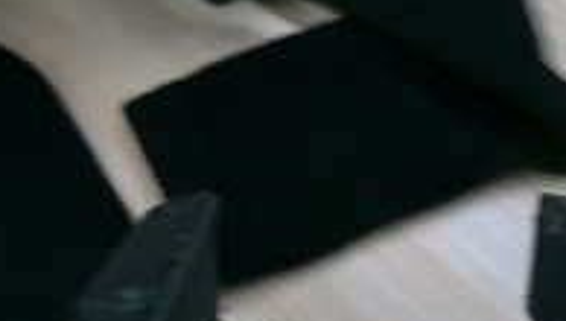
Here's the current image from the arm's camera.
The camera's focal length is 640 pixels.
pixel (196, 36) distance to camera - 22 cm
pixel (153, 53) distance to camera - 22 cm
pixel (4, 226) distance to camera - 19 cm
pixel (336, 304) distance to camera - 17 cm
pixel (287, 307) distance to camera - 17 cm
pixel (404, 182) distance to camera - 18 cm
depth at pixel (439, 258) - 17 cm
